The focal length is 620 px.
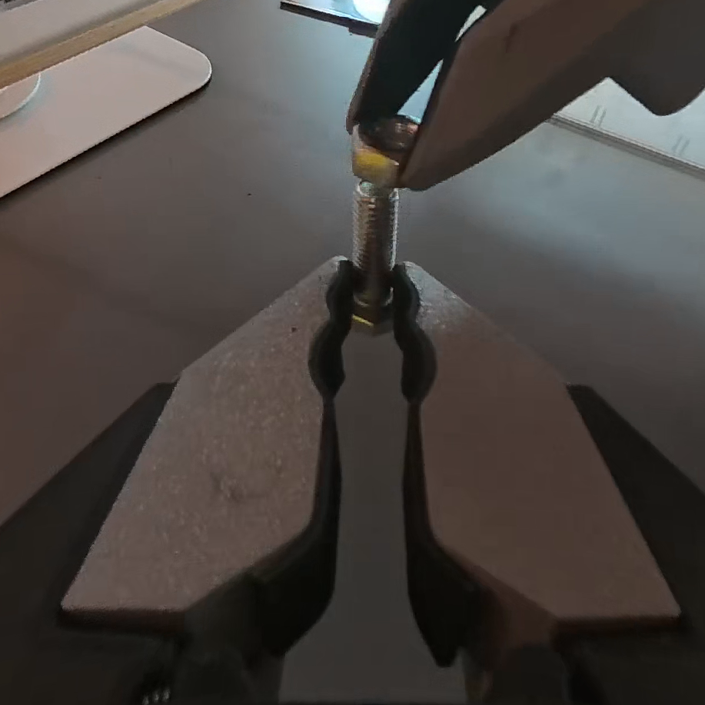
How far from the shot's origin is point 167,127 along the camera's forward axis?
0.311 m

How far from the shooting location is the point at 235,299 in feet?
0.808

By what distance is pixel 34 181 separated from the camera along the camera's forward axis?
278mm

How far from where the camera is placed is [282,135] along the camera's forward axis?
1.034 ft

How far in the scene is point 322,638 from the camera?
0.175 metres

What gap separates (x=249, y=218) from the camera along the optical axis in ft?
0.905

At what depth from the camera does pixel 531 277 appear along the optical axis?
0.879 feet

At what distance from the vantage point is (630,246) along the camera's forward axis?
0.286 metres
